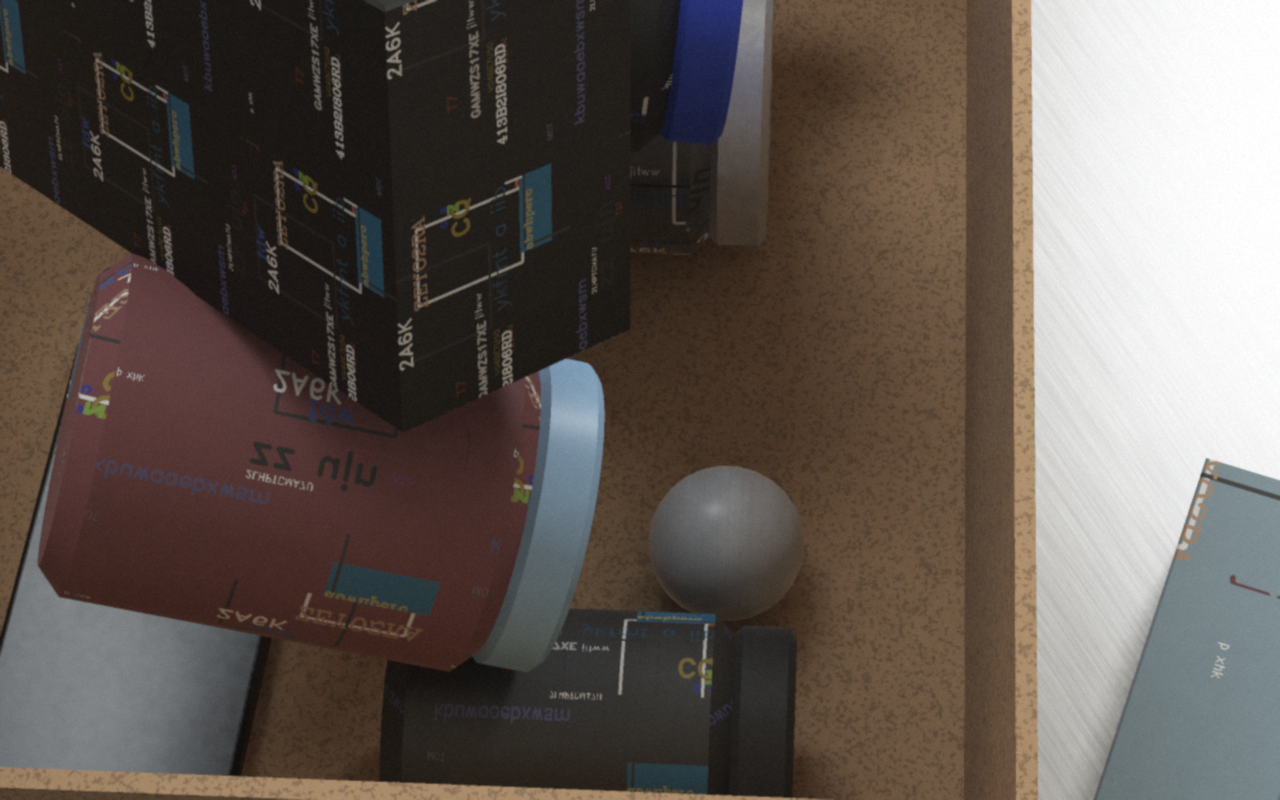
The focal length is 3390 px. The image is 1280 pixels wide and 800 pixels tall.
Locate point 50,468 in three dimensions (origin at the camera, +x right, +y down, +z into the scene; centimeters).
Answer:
(-15.6, 1.8, 89.9)

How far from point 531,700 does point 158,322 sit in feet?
0.434

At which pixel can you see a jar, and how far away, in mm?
(312, 492), 740 mm

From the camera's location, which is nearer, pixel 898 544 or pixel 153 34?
pixel 153 34

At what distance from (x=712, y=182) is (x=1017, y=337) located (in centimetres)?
17.7

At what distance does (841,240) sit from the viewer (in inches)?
36.99

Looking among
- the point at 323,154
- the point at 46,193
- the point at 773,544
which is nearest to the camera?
the point at 323,154

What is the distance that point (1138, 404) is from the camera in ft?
3.002

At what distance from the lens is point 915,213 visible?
3.095 ft

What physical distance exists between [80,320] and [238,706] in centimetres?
13.2

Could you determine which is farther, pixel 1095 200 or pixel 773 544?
pixel 1095 200

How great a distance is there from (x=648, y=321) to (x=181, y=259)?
206mm

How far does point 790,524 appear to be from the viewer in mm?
860

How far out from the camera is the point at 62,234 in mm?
945

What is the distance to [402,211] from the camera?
26.68 inches

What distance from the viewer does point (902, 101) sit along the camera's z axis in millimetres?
963

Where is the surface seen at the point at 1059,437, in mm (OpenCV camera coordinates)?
(113, 10, 910)

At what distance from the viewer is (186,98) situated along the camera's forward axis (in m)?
0.723
